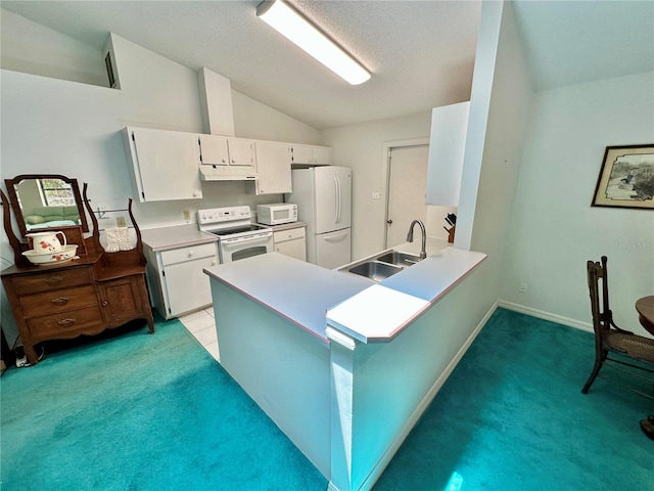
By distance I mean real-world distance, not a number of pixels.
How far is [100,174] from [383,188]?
133 inches

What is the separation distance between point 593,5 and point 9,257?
185 inches

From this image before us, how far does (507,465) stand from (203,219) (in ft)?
11.4

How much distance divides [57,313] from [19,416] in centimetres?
79

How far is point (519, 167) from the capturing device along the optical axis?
8.67ft

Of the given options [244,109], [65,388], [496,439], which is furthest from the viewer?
[244,109]

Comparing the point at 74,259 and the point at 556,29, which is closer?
the point at 556,29

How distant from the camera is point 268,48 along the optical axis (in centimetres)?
243

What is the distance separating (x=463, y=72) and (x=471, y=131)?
1030 millimetres

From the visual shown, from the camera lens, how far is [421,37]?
1997 mm

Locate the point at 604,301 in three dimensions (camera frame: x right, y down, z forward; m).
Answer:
(2.01, 0.40, 1.85)

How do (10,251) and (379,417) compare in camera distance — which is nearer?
(379,417)

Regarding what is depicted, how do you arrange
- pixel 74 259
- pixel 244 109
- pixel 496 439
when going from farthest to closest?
pixel 244 109
pixel 74 259
pixel 496 439

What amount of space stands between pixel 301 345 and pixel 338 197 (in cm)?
298

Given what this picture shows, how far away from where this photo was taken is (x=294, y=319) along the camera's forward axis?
1.12 meters

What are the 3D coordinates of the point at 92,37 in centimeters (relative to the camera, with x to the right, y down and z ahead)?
(-227, -201, 248)

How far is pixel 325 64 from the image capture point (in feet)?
7.89

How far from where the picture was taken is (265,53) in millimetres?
2516

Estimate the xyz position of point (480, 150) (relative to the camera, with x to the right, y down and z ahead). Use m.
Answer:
(1.07, -0.65, 1.77)

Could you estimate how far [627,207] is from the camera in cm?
220

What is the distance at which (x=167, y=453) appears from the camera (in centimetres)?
144

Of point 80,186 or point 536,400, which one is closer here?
point 536,400

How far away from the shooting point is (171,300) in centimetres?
271
